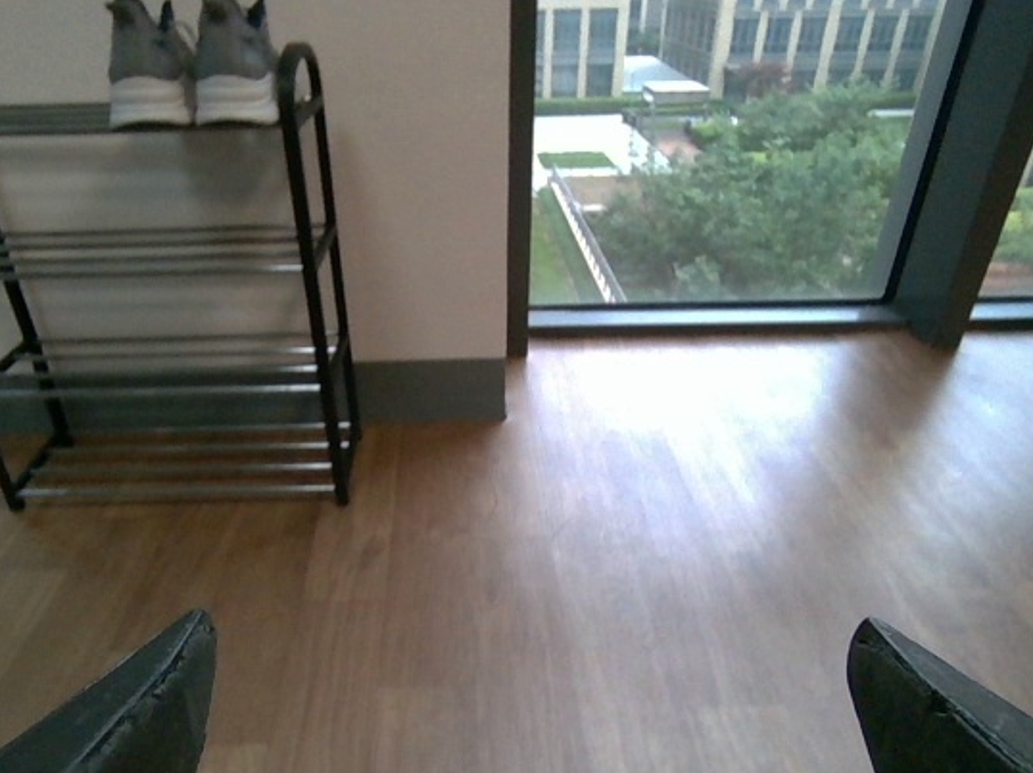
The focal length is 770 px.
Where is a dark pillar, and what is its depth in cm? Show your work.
Pixel: (982, 150)
Opposite edges: (940, 145), (1021, 176)
Span in the image = √((1021 − 940)² + (176 − 145)²) = 87 px
Actual span ≈ 14.4 cm
Depth = focal length × actual span ÷ span in the image = 770 × 14.4 ÷ 87 = 127.4 cm
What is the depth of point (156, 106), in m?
0.790
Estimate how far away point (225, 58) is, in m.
0.784
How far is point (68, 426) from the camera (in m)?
1.179
